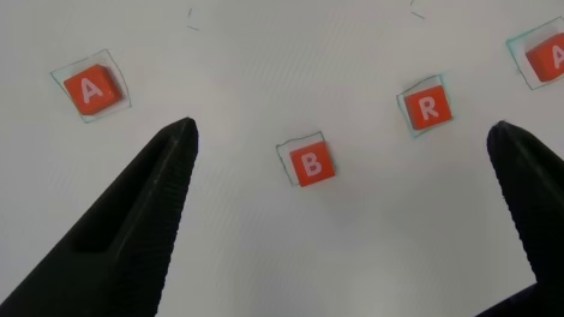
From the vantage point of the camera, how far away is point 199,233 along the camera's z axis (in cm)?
32.9

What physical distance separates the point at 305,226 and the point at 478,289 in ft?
0.536

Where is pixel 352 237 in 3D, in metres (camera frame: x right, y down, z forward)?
(0.060, 0.067, 0.328)

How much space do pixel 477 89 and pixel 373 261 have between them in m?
0.171

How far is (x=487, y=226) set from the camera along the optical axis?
0.326m

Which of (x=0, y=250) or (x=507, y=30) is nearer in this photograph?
(x=507, y=30)

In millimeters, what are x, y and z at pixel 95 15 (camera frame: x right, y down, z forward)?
(-149, -115, 316)

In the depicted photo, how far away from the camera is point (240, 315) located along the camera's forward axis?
335mm

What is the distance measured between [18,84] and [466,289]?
16.18 inches

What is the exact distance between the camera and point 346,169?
32.3 cm

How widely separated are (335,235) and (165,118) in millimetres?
171

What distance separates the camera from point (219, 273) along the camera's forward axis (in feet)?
1.089

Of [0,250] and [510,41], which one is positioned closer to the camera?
[510,41]

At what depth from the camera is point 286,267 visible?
1.085ft

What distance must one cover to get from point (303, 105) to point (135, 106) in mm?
136

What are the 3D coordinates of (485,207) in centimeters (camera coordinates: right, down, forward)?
(17.7, 4.2, 32.5)

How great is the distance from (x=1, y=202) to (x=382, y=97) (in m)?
0.322

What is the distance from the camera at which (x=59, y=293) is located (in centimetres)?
7.2

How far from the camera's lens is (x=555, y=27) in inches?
12.25

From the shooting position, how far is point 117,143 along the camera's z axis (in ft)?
1.064
